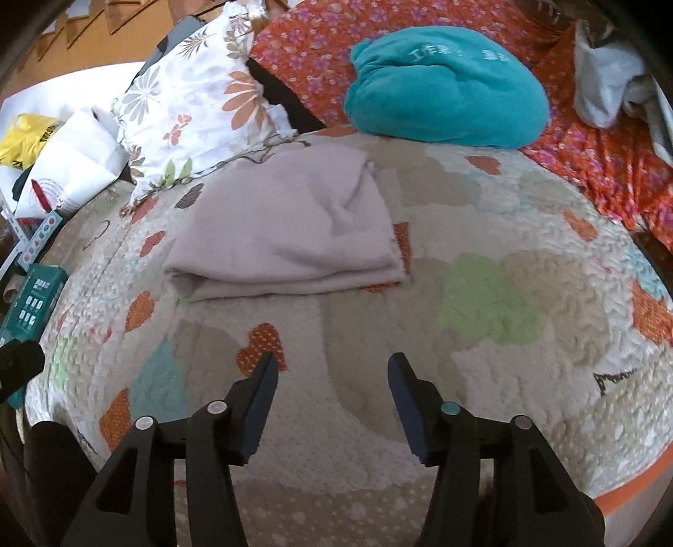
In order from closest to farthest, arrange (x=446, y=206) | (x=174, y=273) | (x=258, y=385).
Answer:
(x=258, y=385) → (x=174, y=273) → (x=446, y=206)

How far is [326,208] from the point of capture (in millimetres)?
209

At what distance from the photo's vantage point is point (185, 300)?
0.233 meters

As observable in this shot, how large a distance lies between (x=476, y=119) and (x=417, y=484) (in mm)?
442

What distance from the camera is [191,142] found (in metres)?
0.419

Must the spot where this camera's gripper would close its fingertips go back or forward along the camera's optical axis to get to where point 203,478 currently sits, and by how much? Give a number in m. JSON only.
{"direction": "back", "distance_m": 0.085}

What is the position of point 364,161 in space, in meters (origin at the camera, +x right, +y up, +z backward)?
(0.035, 0.143, -0.264)

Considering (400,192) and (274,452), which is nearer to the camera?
(274,452)

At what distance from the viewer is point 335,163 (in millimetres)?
264

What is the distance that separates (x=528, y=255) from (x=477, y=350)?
122mm

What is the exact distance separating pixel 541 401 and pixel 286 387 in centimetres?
17.7

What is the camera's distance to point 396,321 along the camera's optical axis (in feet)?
0.591

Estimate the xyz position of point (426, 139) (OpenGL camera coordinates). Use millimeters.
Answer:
(148, 237, -340)

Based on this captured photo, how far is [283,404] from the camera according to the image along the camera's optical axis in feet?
0.511

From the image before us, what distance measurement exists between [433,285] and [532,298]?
89mm

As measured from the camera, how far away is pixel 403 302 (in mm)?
189

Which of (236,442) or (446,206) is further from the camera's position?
(446,206)

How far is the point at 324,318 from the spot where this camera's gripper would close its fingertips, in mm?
66

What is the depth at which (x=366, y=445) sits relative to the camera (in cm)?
13.2

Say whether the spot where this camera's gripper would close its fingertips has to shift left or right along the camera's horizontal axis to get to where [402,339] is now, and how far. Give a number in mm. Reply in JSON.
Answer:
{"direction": "right", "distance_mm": 46}

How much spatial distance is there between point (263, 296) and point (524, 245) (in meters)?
0.254

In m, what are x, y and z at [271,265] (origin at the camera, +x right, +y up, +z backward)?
(-0.047, 0.018, -0.195)

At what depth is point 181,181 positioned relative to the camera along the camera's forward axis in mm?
467

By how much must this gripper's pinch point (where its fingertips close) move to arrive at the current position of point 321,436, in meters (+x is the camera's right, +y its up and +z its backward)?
(-0.008, -0.054, -0.010)

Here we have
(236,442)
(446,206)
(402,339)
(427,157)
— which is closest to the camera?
(236,442)

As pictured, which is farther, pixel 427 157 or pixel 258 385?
pixel 427 157

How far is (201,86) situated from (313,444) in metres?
0.618
